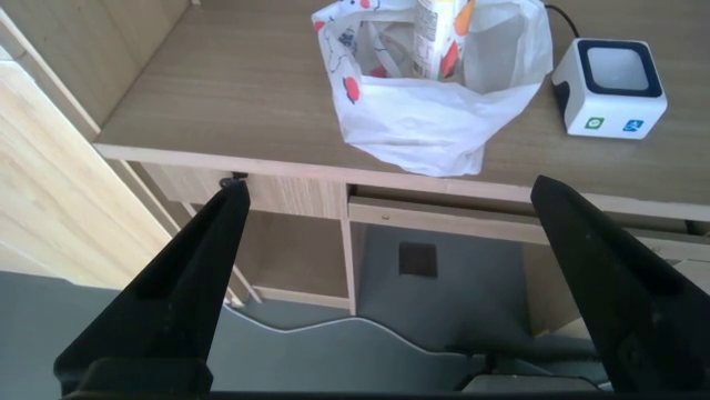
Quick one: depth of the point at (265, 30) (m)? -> 0.59
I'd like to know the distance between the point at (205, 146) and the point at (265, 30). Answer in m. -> 0.25
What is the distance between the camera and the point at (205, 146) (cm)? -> 45
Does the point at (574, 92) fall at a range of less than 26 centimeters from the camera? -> No
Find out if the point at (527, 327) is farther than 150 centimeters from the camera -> No
